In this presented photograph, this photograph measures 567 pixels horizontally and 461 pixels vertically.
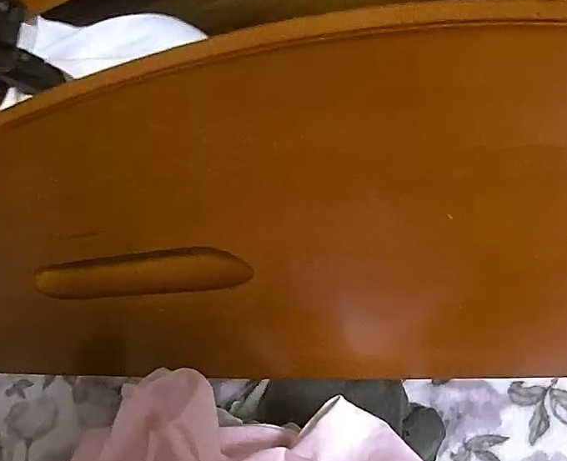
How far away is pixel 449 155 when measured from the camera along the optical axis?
0.128 meters

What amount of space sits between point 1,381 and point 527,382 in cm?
47.5

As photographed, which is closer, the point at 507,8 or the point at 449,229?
the point at 507,8

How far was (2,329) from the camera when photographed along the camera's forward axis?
0.777 feet

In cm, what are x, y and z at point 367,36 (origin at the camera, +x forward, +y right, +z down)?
(11.1, 1.9, -4.5)

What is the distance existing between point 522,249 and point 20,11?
0.209 meters

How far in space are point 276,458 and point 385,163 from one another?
0.121m

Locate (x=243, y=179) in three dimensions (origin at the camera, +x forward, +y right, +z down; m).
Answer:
(0.147, -0.012, -0.015)

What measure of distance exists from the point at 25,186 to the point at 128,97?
0.059 m

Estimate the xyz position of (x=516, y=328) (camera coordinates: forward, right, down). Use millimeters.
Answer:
(167, 83, 32)

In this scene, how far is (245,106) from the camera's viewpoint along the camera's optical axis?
0.130m

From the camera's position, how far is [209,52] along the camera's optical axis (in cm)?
12.4

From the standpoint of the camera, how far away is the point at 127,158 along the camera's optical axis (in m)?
0.148

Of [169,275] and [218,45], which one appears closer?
[218,45]

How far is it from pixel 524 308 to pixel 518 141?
68 millimetres

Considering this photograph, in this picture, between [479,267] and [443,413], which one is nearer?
[479,267]

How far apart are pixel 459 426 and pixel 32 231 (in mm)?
270

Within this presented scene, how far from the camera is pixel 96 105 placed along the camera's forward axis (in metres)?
0.136

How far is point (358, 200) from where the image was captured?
144 millimetres

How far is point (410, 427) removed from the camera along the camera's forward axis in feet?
0.845

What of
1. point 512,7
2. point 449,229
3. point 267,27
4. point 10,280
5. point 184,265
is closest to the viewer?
point 512,7

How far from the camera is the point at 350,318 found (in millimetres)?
182

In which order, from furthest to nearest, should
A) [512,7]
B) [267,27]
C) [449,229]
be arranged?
[449,229]
[267,27]
[512,7]
